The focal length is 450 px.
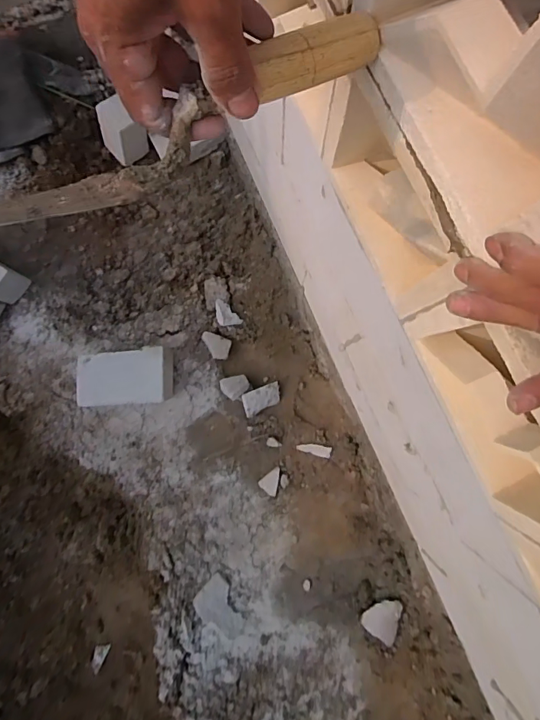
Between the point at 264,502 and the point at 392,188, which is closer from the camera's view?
the point at 392,188

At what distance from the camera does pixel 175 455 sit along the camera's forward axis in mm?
1059

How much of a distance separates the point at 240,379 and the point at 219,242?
1.203ft

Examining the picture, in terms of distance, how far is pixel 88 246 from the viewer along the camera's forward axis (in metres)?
1.134

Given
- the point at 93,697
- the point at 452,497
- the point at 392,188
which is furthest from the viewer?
the point at 93,697

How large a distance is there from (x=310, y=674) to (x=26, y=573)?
67.9 centimetres

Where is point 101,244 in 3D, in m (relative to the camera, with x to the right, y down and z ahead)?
(-0.432, -0.312, 1.143)

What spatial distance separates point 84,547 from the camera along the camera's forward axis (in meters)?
1.172

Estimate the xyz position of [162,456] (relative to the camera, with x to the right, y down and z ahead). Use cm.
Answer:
(-22.9, 18.9, 105.6)

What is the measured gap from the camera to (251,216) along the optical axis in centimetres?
110.4

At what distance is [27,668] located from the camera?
3.880 feet

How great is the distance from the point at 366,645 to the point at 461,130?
39.72 inches

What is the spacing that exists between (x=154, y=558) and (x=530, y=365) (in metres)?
0.926

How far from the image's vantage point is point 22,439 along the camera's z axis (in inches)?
45.50

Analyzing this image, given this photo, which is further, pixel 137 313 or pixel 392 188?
pixel 137 313

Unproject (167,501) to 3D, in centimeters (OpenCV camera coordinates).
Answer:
(-21.0, 27.6, 104.1)

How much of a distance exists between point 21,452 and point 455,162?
120.2cm

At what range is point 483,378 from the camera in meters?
0.374

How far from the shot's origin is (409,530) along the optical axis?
3.178 feet

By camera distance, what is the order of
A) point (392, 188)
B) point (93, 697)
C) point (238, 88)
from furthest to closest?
point (93, 697) > point (392, 188) > point (238, 88)

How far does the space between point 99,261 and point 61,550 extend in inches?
26.88

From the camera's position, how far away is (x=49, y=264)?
1090 millimetres

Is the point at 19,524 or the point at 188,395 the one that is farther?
the point at 19,524
